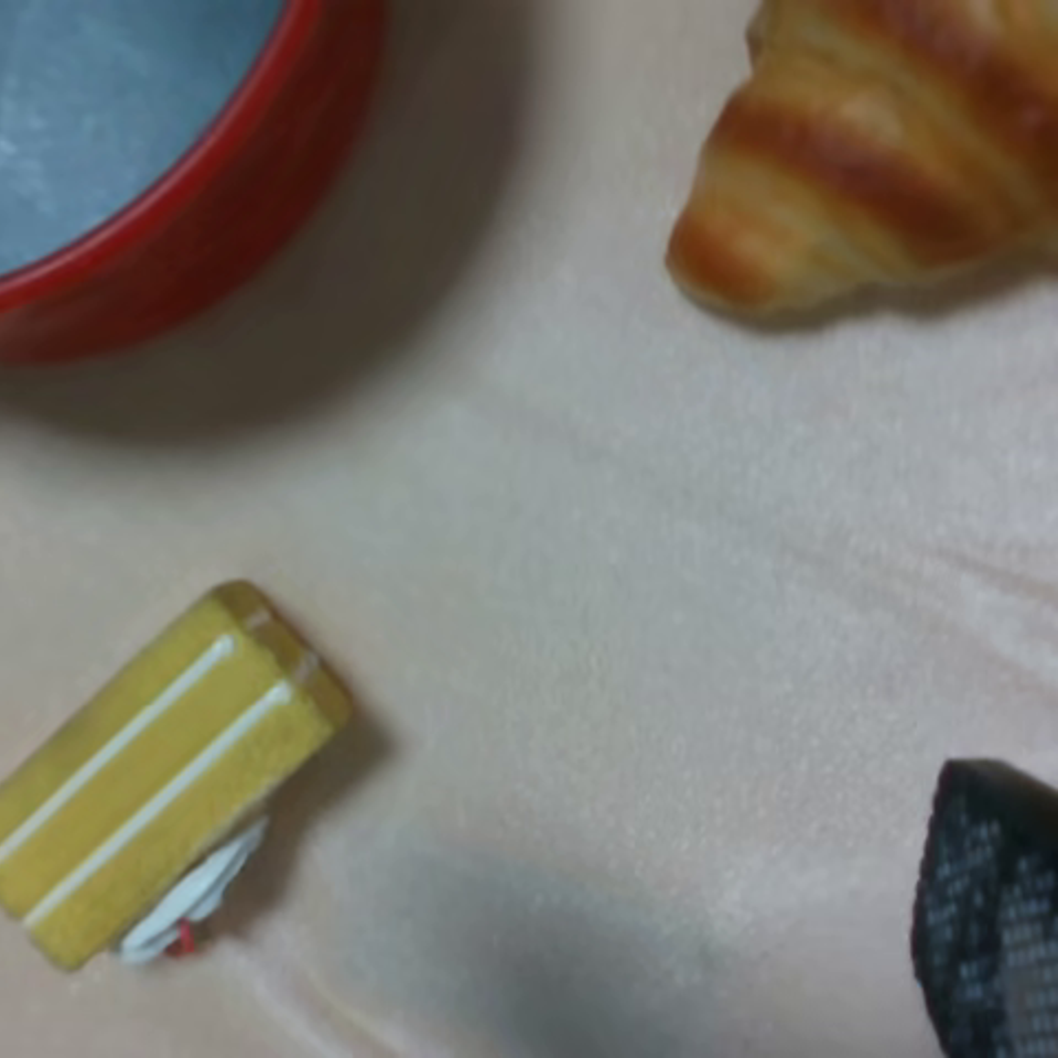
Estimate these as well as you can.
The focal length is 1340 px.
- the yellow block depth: 221 mm.
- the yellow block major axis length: 66 mm.
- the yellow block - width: 31 mm.
